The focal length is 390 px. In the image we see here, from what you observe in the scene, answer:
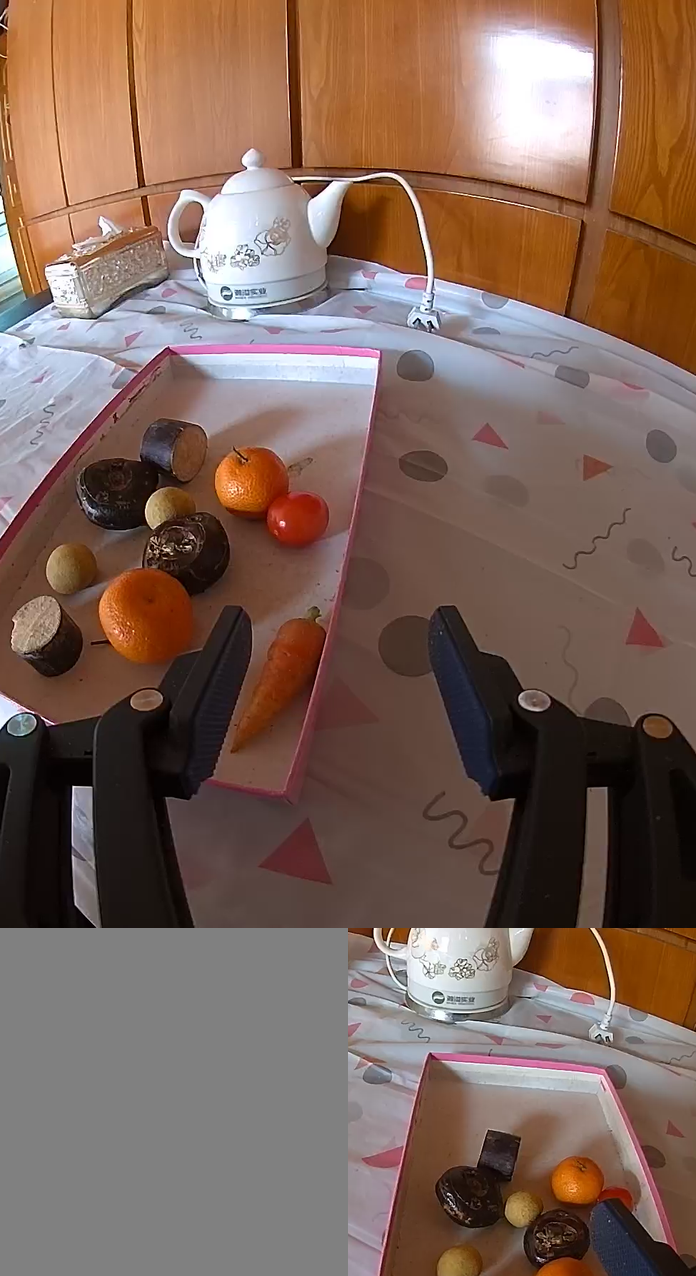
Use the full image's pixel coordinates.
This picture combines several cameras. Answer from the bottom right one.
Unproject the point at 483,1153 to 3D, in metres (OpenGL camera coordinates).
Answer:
(-0.027, -0.036, -0.270)

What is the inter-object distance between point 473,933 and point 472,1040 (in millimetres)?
135

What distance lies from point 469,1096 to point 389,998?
0.821ft

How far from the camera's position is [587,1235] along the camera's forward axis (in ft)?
0.776

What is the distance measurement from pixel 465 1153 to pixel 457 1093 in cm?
8.0

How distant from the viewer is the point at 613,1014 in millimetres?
556

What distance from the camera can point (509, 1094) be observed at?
0.377m

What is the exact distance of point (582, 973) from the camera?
1.864 ft

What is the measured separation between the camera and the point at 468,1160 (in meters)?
0.299

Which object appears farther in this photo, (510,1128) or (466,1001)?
(466,1001)

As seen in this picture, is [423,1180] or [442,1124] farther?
[442,1124]

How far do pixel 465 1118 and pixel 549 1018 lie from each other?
260mm

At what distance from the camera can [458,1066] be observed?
373mm

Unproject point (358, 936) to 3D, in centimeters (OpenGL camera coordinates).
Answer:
(-29.7, 31.7, -63.3)

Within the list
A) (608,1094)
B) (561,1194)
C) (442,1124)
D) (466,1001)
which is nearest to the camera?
(561,1194)

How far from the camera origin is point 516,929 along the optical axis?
473 mm

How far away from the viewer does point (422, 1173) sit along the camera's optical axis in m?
0.279
